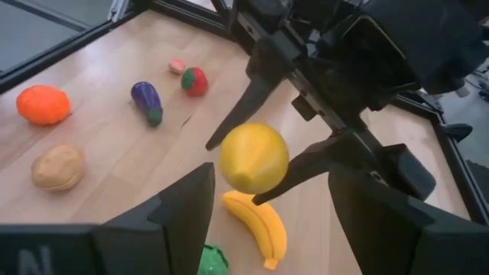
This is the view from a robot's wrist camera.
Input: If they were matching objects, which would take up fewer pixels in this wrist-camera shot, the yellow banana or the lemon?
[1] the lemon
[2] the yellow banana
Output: [2]
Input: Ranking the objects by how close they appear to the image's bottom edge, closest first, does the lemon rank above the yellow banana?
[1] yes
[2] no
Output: [2]
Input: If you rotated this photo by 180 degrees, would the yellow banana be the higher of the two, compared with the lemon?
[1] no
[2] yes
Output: [2]
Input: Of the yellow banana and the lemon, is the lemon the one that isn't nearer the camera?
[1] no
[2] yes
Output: [1]
